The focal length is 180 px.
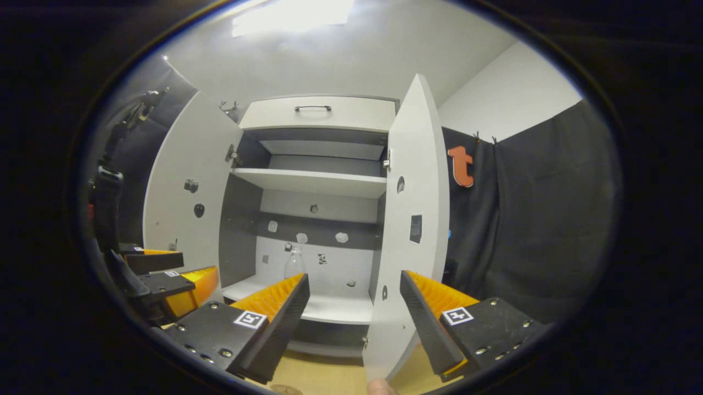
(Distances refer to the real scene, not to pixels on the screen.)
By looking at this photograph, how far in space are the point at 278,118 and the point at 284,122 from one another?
3.5cm

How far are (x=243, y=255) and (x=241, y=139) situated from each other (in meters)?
0.476

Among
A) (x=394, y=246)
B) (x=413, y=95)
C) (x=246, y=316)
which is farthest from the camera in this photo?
(x=394, y=246)

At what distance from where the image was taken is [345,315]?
0.465m

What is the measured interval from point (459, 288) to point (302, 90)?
2.712m

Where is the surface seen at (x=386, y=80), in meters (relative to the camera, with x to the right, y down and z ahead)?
(0.412, -1.607, 1.599)

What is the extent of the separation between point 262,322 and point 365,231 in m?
0.630

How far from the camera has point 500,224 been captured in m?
0.754

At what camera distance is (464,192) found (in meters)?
0.817

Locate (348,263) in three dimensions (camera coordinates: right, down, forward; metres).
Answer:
(-0.014, 0.281, 0.661)

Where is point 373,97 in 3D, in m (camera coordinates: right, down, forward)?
(0.071, -0.389, 0.492)

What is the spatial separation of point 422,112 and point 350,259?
0.618 m

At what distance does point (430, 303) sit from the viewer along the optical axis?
90mm

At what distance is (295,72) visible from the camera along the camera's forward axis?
1450 millimetres

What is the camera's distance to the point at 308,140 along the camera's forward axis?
541 millimetres

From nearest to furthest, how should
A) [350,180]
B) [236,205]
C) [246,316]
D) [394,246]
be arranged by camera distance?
[246,316]
[394,246]
[350,180]
[236,205]

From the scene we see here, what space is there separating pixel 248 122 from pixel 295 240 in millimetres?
529

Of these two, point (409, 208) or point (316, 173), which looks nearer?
point (409, 208)

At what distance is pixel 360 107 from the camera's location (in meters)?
0.472

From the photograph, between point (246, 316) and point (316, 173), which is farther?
point (316, 173)

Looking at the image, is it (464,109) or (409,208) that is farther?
(464,109)

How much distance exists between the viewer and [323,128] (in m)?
0.458

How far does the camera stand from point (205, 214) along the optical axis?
35.2cm
